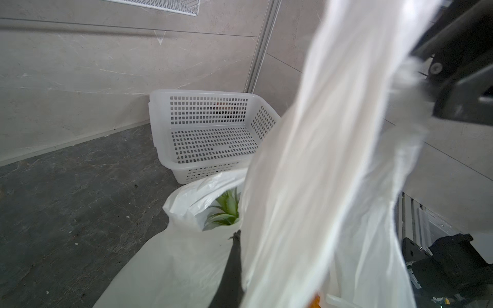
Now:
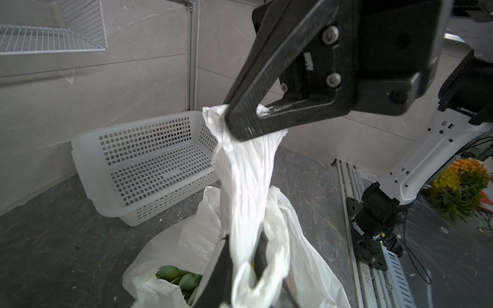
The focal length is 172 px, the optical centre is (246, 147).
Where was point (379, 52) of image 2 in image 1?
moved
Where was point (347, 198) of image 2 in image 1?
[405, 238]
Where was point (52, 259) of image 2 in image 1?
[117, 187]
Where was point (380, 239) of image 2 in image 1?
[442, 305]
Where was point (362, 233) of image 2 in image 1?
[418, 287]
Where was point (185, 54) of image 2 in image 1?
[258, 37]
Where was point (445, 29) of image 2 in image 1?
moved
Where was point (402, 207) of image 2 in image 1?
moved
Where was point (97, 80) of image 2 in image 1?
[179, 45]
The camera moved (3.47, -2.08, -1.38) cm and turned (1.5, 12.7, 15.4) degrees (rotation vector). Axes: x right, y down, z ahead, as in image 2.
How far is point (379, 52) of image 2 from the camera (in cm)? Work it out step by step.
Match in image 1: it moved, so can't triangulate
Estimated depth ≈ 8.9 cm
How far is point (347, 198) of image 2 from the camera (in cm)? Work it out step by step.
Match in image 1: (405, 238)
Lens distortion: small, but non-square pixels can throw off triangulation
Estimated depth ≈ 57.3 cm
